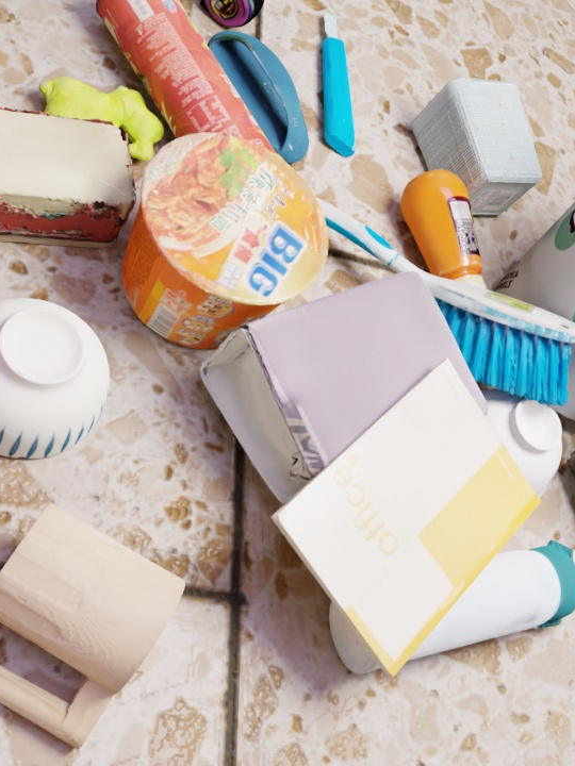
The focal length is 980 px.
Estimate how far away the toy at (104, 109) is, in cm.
82.8
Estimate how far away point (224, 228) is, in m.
0.719
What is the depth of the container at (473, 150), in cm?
100.0
